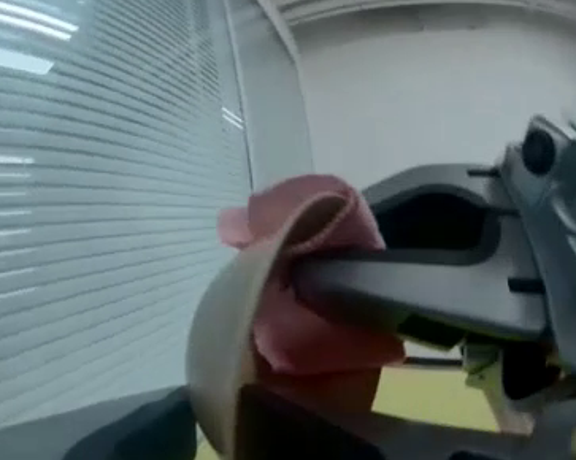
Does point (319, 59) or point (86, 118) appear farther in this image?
point (319, 59)

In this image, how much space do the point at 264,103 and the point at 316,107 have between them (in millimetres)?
987

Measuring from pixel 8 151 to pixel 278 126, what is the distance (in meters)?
0.871

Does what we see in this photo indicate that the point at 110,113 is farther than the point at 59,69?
Yes

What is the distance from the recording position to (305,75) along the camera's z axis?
1.656 meters

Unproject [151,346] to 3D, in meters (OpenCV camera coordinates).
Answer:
(-0.205, 0.180, 0.298)

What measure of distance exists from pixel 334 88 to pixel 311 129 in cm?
35.5

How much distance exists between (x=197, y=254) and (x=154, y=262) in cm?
10.8

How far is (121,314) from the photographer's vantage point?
0.832ft

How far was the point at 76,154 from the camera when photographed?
0.683ft

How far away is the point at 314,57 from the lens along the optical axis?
1.671 m

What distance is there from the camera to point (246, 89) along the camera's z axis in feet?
2.164

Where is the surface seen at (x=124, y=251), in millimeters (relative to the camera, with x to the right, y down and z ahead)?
(-216, 23, 269)

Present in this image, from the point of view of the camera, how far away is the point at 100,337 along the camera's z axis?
0.218 m

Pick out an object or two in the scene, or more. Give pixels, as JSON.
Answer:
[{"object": "bowl", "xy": [219, 345]}]

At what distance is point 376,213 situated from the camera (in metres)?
0.126

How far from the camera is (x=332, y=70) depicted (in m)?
1.651
